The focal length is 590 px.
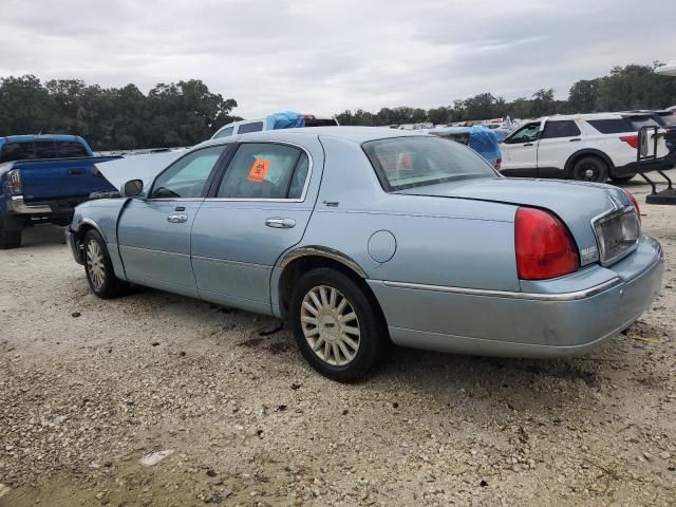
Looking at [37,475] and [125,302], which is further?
[125,302]

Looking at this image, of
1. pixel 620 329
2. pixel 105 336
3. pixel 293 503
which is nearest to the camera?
pixel 293 503

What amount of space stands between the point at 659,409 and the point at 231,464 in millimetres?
2215

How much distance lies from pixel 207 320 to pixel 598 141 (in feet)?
35.1

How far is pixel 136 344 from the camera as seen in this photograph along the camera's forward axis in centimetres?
449

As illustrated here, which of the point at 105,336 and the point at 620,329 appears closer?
the point at 620,329

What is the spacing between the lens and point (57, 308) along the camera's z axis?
560cm

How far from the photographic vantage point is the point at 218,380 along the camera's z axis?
3.76 metres

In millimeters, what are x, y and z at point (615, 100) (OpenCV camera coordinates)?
(33295, -18328, 70250)

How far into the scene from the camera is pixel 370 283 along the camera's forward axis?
321cm

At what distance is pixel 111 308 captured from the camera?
546 cm

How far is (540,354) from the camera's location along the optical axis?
282 centimetres

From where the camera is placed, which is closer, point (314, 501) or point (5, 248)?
point (314, 501)

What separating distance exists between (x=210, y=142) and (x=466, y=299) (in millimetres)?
2671

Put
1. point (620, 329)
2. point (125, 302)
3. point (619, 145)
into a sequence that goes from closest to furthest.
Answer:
point (620, 329)
point (125, 302)
point (619, 145)

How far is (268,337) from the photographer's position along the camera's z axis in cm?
448

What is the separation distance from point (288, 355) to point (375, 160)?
1.50 metres

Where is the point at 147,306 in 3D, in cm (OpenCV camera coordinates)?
(-178, 50, 545)

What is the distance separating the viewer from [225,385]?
3689 mm

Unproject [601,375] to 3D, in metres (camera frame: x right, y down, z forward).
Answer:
(1.56, 0.72, 3.47)

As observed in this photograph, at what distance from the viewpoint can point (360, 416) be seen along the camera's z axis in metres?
3.19

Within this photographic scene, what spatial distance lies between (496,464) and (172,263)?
115 inches

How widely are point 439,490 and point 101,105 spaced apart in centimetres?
6953
